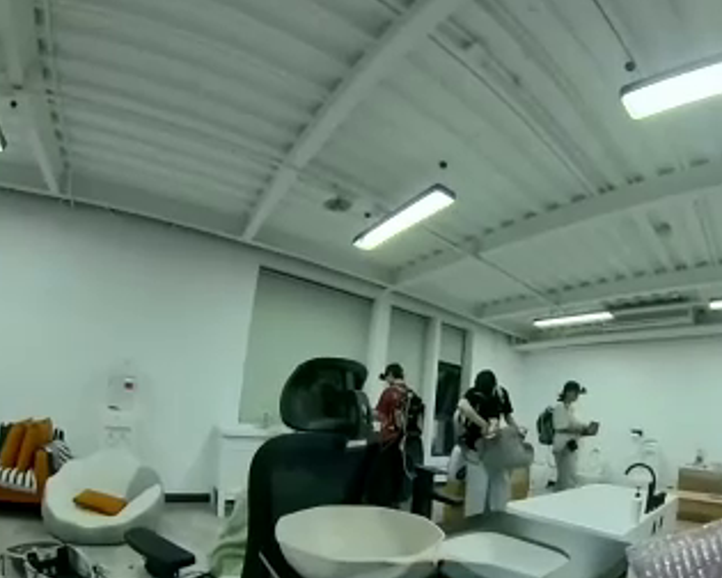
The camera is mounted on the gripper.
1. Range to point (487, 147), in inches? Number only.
91.2
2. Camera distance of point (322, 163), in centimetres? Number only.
281.9
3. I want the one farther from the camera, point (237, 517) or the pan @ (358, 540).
point (237, 517)
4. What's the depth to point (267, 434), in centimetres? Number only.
308.6
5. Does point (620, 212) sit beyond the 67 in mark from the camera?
Yep.
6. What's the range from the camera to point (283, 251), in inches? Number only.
154.8
